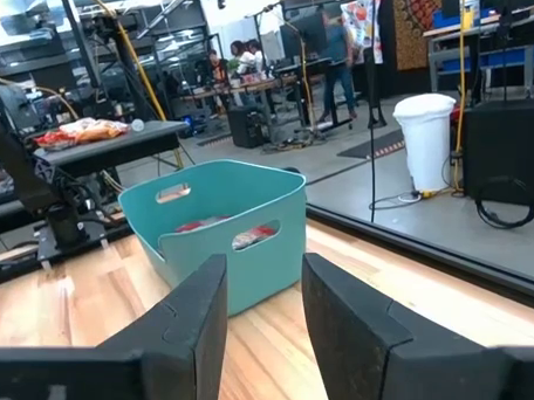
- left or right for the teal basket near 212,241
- Left.
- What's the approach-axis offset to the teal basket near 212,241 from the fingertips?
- 24.1 cm.
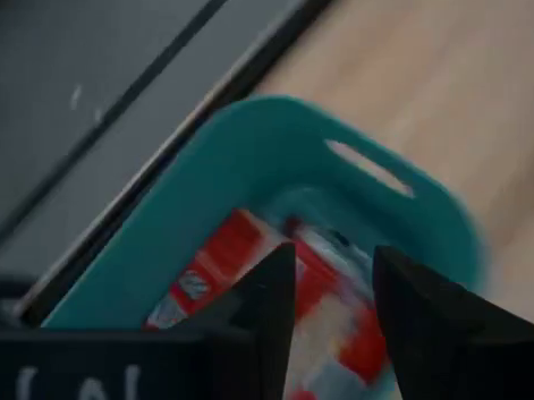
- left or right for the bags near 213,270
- Left.
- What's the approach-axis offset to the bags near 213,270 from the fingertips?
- 15.9 cm.
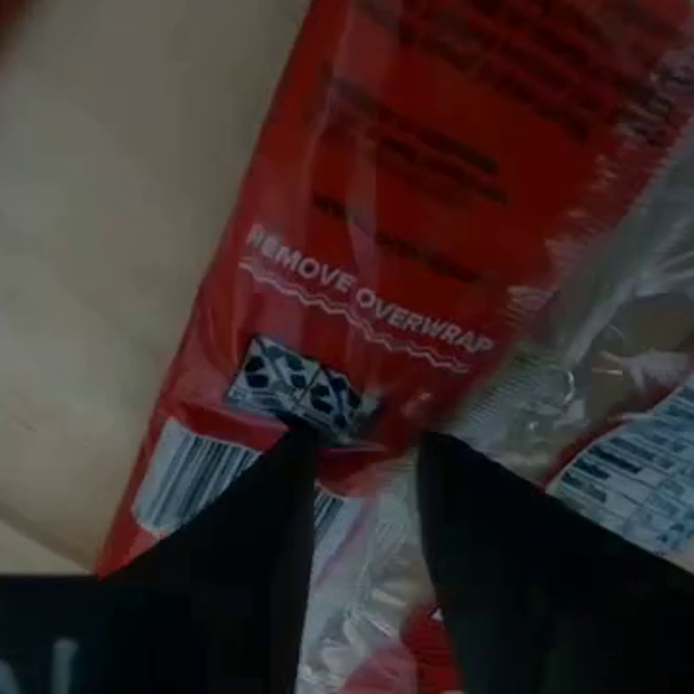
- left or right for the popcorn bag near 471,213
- Right.
